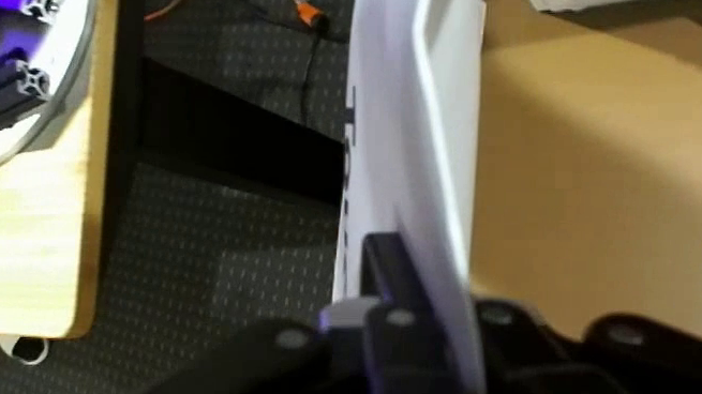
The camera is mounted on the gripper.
What distance is the spot at [133, 75] from the camera at?
Answer:
597 millimetres
Distance between the spot at [133, 75] and the spot at [80, 316] please
Answer:
192 millimetres
How much distance separates the camera from the spot at [315, 50]?
Answer:
1370 millimetres
